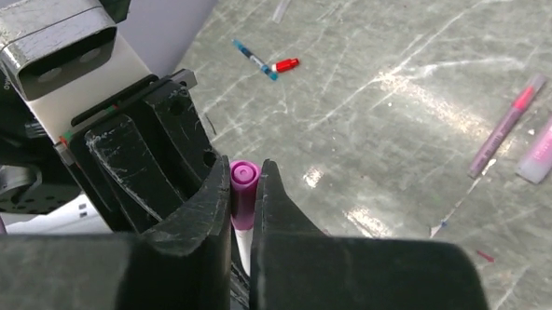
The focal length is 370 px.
Would it be wrong to deny that the purple pen at 536,83 is to the right of the red cap at 292,63, from the camera's perspective?

Yes.

Suppose an object were set at the exact midpoint of the purple pen at 536,83 and the red cap at 292,63. Would it show up right of the purple pen at 536,83 in the image?

No.

Dragging both straight at the camera, does the red cap at 292,63 reach it before the purple pen at 536,83?

No.

If a pan meant to centre the pink pen at 534,166 went the right way but far too far, which edge of the view would the pink pen at 534,166 drift toward, left or right?

Left.

